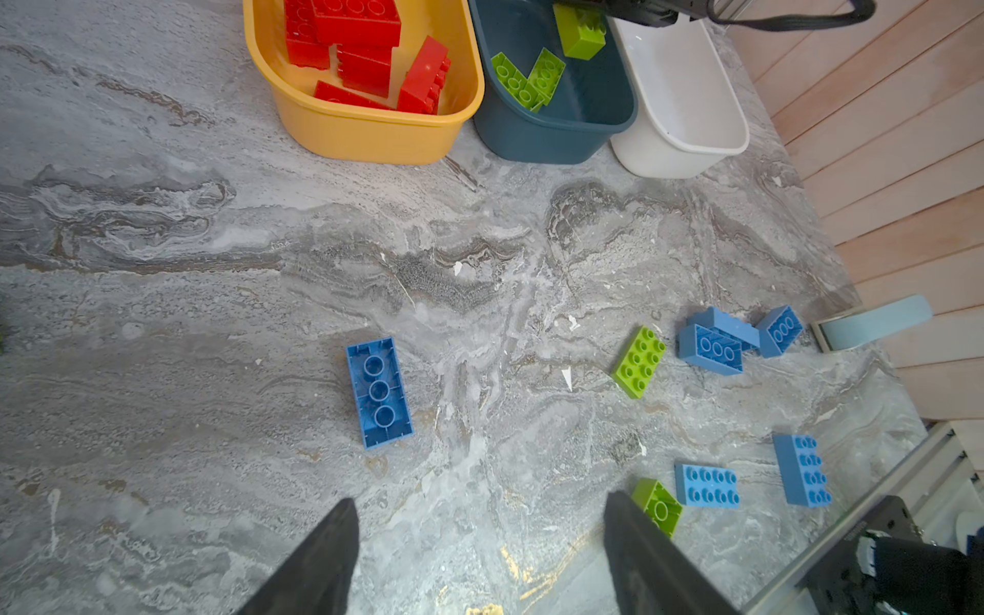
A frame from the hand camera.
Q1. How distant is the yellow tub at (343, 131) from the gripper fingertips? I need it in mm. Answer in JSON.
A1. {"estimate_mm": 248}

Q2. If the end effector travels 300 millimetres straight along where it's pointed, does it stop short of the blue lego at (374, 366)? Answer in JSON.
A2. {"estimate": false}

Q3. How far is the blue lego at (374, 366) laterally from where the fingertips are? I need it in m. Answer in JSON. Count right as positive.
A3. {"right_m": -0.074}

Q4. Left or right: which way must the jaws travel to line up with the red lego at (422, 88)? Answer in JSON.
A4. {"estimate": "left"}

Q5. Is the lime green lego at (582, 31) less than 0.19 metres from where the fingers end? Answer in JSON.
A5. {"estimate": false}

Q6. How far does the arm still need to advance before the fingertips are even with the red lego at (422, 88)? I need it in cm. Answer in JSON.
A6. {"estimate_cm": 24.4}

